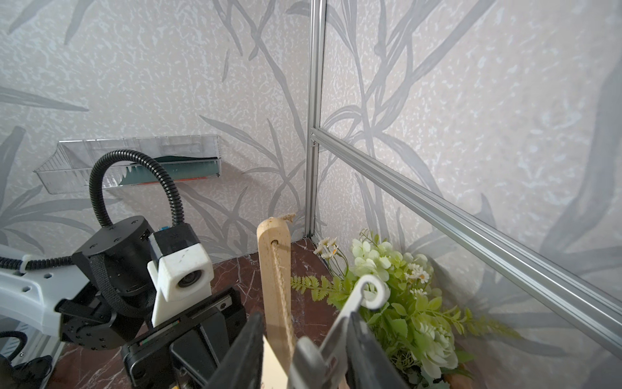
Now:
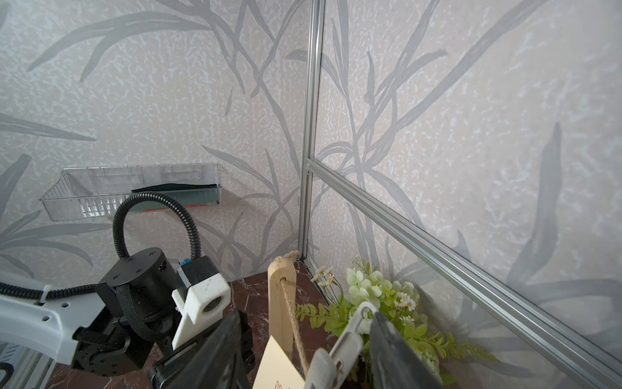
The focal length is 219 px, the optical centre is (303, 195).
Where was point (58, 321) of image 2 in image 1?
[39, 292]
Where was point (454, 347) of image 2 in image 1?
[472, 323]
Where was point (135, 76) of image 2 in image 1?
[122, 37]
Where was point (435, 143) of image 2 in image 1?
[458, 93]
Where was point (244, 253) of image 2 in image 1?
[249, 230]
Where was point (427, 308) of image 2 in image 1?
[441, 282]
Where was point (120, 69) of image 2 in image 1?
[106, 30]
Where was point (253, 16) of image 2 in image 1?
out of view
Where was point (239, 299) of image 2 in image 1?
[245, 275]
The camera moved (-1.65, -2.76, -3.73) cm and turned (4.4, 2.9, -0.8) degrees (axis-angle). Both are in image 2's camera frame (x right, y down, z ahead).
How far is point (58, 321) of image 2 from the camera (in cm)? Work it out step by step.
Match in image 1: (39, 292)
Lens distortion: small, but non-square pixels can throw off triangulation
Depth ≈ 25.0 cm
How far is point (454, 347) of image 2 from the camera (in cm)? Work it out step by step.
Match in image 1: (472, 323)
Lens distortion: small, but non-square pixels can throw off triangulation
Depth ≈ 34.5 cm
